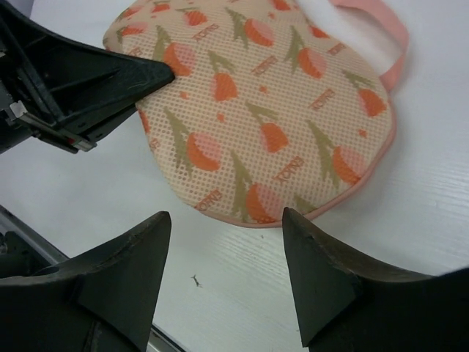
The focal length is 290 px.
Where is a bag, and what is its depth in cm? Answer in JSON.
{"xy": [274, 119], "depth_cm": 20.0}
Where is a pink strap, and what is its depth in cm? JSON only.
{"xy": [391, 18], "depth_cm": 22.9}
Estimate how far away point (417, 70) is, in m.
0.218
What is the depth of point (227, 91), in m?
0.203
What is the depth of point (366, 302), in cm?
5.6
